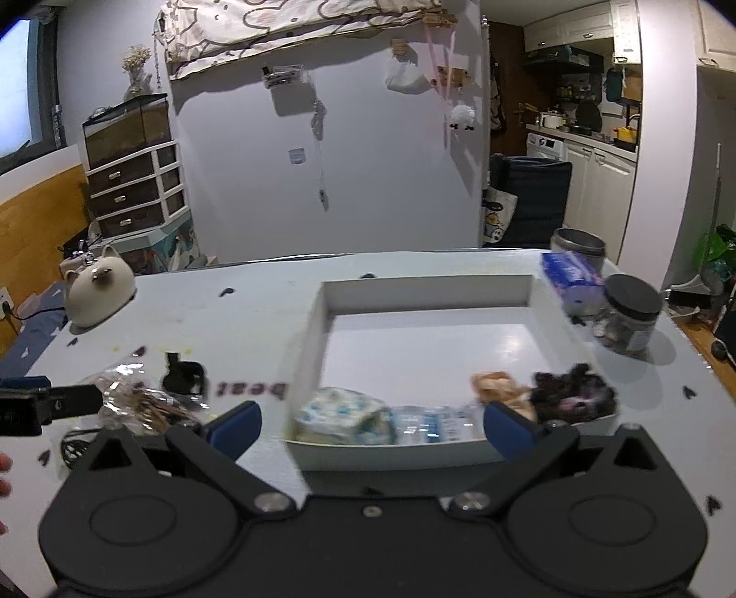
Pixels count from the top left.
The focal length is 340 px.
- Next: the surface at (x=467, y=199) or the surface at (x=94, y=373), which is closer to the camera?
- the surface at (x=94, y=373)
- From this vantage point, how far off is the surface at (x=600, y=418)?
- approximately 25.4cm
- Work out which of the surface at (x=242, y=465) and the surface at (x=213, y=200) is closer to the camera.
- the surface at (x=242, y=465)
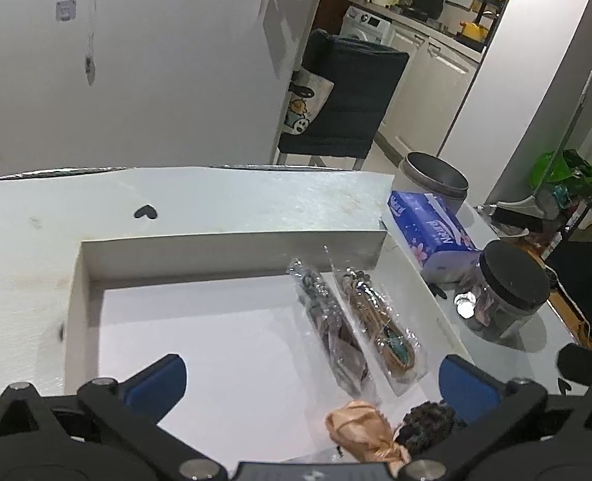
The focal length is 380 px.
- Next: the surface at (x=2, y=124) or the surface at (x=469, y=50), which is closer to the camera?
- the surface at (x=2, y=124)
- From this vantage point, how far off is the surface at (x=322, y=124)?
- approximately 128.9cm
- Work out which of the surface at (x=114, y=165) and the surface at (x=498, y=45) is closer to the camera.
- the surface at (x=114, y=165)
